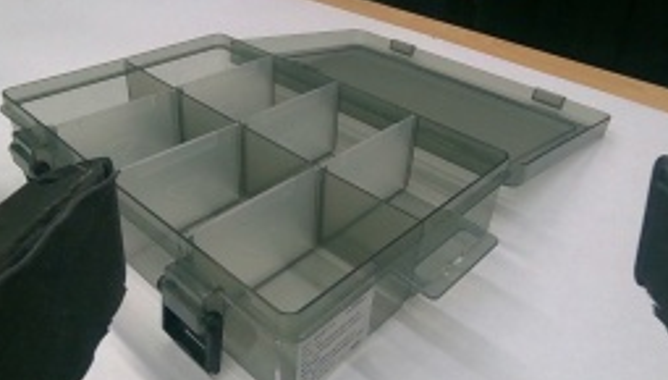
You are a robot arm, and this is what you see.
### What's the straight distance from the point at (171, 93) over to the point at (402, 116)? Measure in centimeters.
11.1 centimeters

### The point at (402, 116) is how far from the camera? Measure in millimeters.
268 millimeters

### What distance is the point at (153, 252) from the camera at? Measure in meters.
0.204 meters

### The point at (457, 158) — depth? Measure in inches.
9.8 inches

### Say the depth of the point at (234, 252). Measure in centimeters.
20.4 centimeters

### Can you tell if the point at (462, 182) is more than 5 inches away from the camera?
yes

